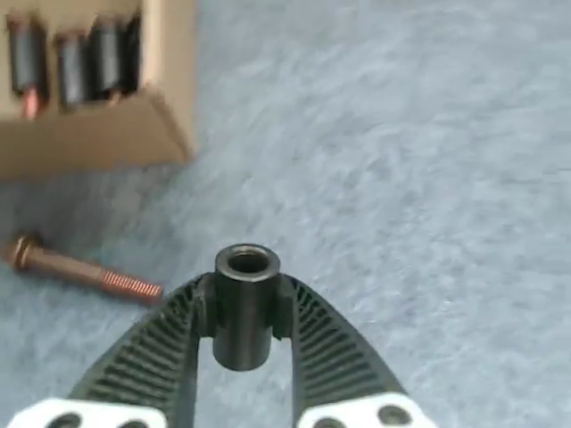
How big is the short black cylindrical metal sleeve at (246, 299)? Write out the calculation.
True size ≈ 3.9 cm
Opposite edges: (246, 244), (246, 370)
Size in pixels = 370 − 244 = 126 px
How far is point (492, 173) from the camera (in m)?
0.202
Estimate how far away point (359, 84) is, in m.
0.217
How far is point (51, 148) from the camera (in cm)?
17.3
